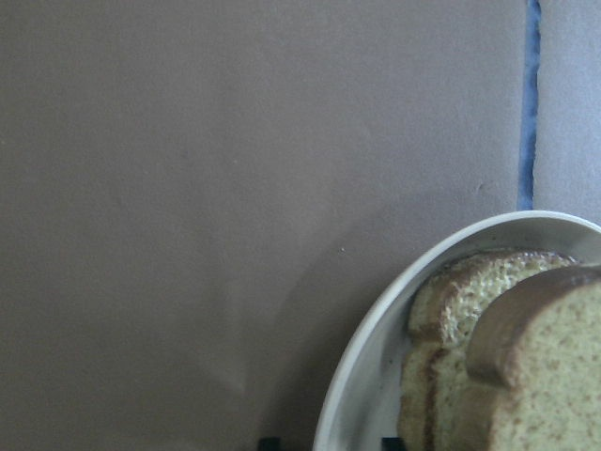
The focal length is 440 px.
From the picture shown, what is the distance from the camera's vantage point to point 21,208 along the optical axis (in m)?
0.131

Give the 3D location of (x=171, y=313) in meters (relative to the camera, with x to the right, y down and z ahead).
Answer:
(-0.043, 0.029, 0.146)

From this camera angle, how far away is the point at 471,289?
156mm

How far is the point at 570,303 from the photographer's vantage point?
127 millimetres

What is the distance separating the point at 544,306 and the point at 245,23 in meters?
0.136

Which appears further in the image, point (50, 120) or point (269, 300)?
point (269, 300)

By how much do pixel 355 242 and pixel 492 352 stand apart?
0.064 metres

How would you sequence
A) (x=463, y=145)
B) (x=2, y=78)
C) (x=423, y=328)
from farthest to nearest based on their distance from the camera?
(x=463, y=145), (x=423, y=328), (x=2, y=78)

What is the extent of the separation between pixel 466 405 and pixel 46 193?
0.144m

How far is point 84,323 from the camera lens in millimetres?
137

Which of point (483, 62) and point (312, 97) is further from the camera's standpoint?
point (483, 62)

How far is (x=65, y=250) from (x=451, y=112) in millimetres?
160

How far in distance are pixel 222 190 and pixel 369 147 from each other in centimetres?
6.3

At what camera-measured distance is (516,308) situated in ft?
0.431

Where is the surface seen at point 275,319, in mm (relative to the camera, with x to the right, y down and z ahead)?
(-9, 34, 159)

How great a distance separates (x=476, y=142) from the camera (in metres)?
0.196

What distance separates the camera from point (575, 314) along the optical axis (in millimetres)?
127

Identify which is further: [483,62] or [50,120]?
[483,62]

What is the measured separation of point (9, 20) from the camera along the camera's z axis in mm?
131

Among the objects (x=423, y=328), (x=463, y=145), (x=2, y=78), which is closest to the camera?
(x=2, y=78)

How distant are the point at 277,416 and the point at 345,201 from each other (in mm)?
84

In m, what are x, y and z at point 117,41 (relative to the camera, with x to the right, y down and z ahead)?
(-0.060, -0.061, 0.142)

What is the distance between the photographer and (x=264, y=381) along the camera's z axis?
15.7cm
